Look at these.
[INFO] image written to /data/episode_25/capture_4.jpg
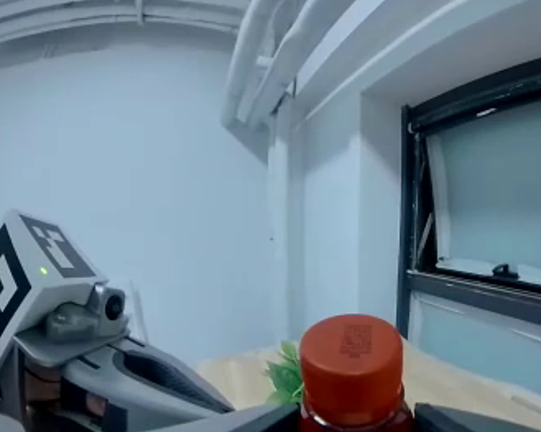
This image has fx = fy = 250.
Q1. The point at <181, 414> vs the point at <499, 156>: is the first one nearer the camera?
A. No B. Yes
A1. B

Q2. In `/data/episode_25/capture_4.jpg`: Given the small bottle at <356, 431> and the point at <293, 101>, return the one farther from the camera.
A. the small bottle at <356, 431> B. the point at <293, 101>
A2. B

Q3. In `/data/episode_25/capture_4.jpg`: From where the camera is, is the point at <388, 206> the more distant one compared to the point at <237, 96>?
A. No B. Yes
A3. A

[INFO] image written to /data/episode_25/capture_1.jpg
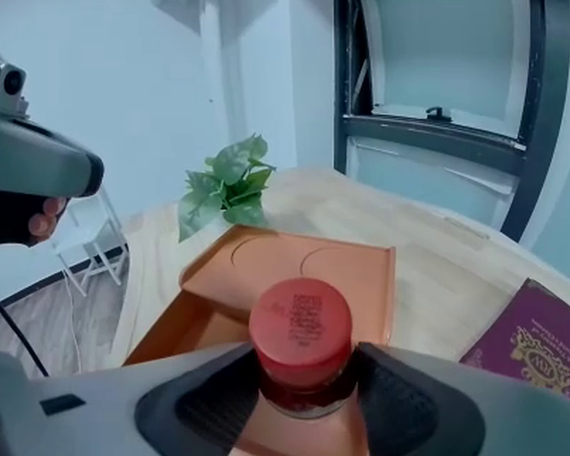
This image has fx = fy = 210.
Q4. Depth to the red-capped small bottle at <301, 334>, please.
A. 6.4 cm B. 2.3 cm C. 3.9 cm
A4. A

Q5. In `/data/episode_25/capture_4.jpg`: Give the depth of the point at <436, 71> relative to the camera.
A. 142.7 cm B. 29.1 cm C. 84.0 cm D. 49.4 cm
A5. C

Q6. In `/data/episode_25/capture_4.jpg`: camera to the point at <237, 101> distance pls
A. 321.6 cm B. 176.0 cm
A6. B

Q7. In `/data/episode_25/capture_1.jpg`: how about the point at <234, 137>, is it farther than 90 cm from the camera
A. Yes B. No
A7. A

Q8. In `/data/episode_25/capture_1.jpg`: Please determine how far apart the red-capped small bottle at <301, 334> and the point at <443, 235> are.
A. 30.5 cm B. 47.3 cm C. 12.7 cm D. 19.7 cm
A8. B

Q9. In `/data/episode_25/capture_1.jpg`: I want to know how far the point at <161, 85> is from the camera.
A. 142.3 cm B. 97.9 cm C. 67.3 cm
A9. A

